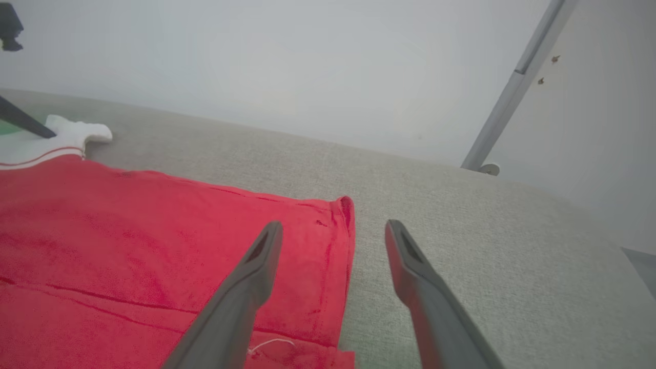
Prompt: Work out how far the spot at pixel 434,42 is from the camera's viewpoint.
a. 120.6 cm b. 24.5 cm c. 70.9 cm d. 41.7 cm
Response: d

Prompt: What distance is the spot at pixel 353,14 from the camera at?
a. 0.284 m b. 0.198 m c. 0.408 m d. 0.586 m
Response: c

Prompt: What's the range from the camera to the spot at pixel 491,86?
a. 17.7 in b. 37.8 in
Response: a

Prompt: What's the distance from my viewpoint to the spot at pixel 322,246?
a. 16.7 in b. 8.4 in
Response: b

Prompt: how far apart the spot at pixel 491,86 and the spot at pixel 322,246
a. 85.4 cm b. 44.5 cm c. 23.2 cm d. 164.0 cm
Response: b

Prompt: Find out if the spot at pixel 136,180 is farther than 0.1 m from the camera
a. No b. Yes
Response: b

